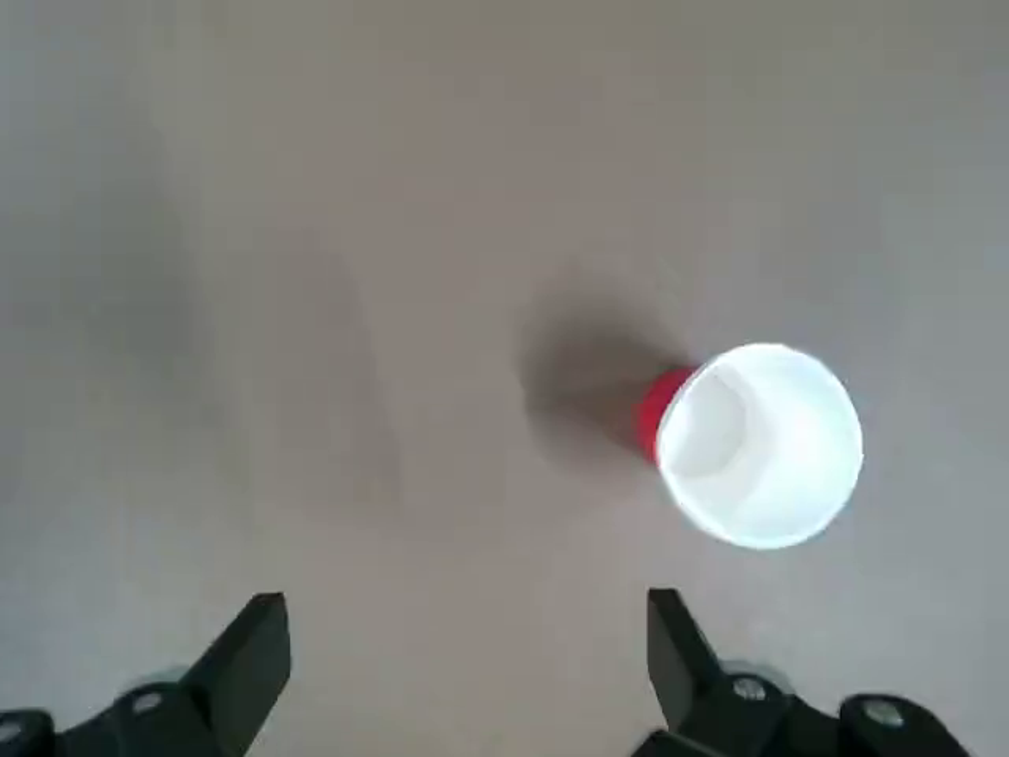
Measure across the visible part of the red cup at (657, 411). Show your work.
Actual size ≈ 4.2 cm
Edge pixels: (642, 449), (676, 367)
Size in the image = √((676 - 642)² + (449 - 367)²) = 89 px
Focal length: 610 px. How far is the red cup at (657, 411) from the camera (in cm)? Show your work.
Depth = focal length · actual size / size in the image = 610 · 4.2 / 89 = 28.8 cm
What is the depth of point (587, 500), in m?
0.298
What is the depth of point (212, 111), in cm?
28.8
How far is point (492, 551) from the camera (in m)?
0.297
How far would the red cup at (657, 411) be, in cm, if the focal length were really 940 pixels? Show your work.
Depth = focal length · actual size / size in the image = 940 · 4.2 / 89 = 44.4 cm
